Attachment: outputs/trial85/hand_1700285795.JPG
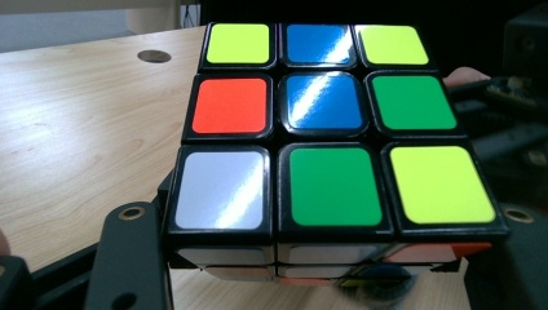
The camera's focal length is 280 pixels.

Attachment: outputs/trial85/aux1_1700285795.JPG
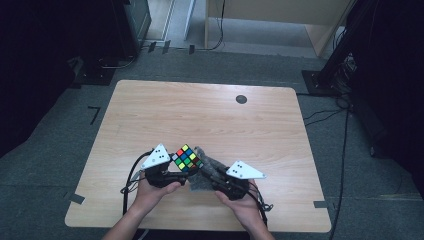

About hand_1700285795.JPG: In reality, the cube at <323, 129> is 0.9 inches wide.
